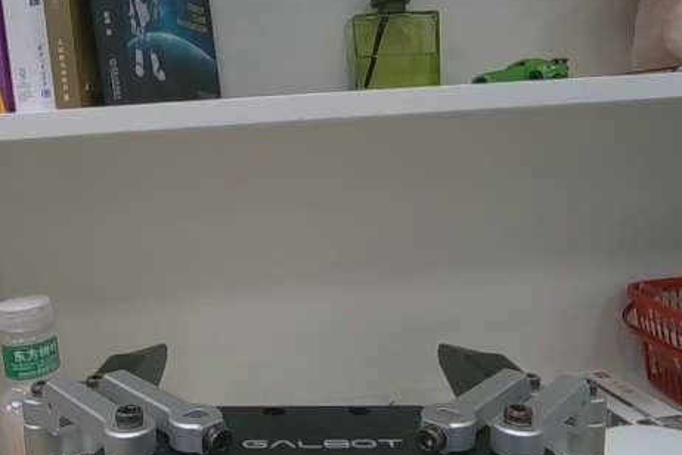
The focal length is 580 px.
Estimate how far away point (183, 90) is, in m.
0.495
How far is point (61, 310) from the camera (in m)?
0.655
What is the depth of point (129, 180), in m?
0.641
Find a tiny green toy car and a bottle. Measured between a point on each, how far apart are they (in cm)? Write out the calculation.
Tiny green toy car: at (529, 70), depth ≈ 49.3 cm
Bottle: at (391, 40), depth ≈ 60.0 cm
Offset across the image ≈ 11.2 cm
Depth offset = 60.0 - 49.3 = 10.7 cm
Total distance = sqrt(offset across the image^2 + depth offset^2) = sqrt(11.2^2 + 10.7^2) = 15.5 cm
